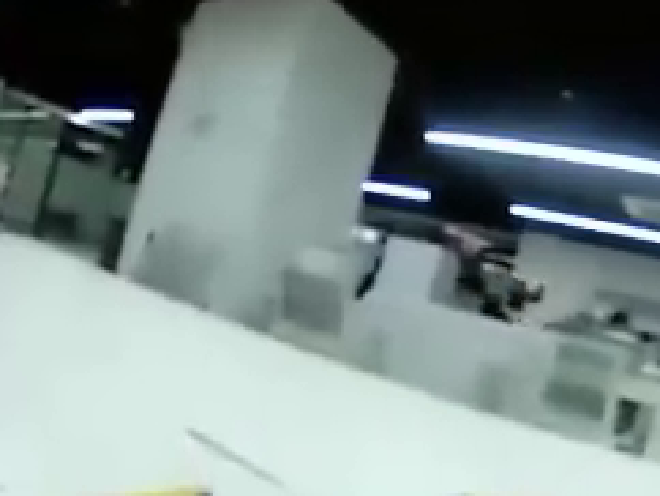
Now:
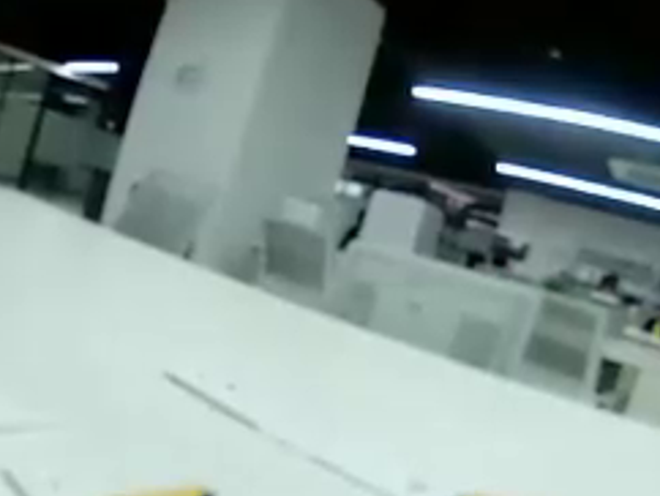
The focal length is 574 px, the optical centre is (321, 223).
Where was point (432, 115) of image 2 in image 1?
[445, 160]
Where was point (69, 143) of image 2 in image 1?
[85, 190]
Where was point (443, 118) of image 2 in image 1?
[456, 162]
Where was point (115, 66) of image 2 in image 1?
[130, 115]
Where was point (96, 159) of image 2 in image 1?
[112, 208]
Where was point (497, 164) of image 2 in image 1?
[511, 207]
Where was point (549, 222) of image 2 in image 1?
[565, 263]
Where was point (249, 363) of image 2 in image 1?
[271, 418]
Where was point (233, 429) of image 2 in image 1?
[258, 485]
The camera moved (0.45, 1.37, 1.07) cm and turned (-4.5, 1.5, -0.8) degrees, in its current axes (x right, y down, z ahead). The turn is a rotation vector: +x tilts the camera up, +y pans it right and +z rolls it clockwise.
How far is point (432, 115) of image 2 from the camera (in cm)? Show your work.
In image 1: (445, 160)
Lens distortion: small
Without the rotation = (445, 160) rotated by (4.5, -1.5, 0.8) degrees = (432, 116)
Parallax in y = 116 − 115 = 1 px, too small to triangulate
Depth by eye ≈ 466.6 cm
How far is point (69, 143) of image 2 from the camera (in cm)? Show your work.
In image 1: (85, 190)
Lens distortion: too large to triangulate
Depth by eye ≈ 444.0 cm
